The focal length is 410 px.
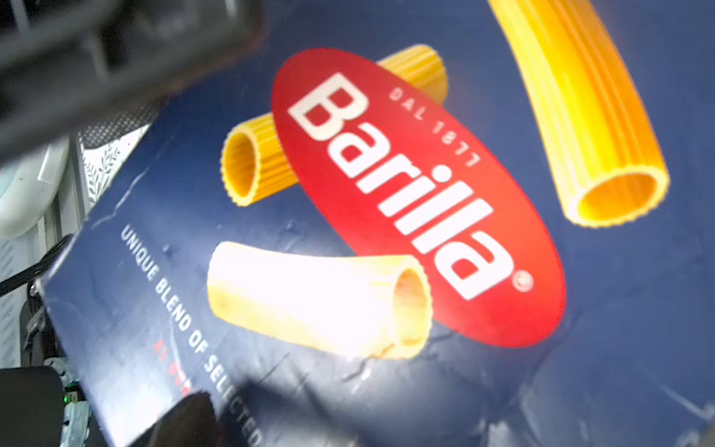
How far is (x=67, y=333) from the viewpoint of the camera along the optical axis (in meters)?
0.133

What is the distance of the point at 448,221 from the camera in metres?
0.081

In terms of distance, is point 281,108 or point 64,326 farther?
point 64,326

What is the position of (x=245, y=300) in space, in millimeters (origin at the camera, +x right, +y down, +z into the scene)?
(-26, 17, 104)

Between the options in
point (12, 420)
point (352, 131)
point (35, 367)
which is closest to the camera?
point (352, 131)

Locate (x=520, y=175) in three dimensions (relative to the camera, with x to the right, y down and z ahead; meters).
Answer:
(0.032, -0.009, 0.076)

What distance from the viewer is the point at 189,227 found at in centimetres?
11.6

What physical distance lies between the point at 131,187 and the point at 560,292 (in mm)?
120

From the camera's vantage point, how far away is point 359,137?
0.302ft

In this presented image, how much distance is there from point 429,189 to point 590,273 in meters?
0.034

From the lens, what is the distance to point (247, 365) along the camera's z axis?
10.3 centimetres

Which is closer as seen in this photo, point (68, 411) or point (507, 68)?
point (507, 68)

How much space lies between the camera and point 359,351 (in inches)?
3.49

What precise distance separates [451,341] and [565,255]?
0.027 metres

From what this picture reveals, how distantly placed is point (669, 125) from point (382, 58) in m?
0.060

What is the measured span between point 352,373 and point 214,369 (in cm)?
3.8

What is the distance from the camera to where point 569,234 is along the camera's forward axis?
0.232 feet

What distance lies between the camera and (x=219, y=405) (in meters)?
0.105

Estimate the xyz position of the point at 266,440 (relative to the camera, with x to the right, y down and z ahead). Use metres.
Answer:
(-0.019, 0.045, 0.098)

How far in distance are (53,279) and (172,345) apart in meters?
0.056

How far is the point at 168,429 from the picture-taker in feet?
0.294

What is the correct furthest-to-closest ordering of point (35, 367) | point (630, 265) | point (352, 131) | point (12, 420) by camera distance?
point (35, 367), point (12, 420), point (352, 131), point (630, 265)

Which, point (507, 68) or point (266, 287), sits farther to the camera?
point (266, 287)
